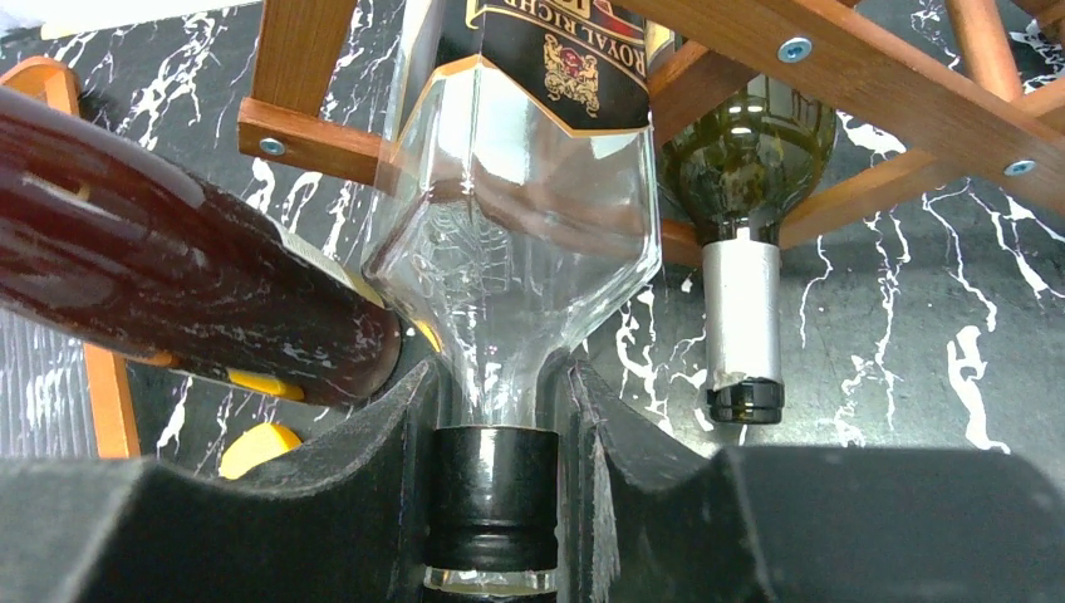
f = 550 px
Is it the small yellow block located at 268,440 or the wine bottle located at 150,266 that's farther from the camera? The small yellow block.
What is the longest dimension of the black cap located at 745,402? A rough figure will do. 3 centimeters.
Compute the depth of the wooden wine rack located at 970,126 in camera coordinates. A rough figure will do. 15 centimeters.
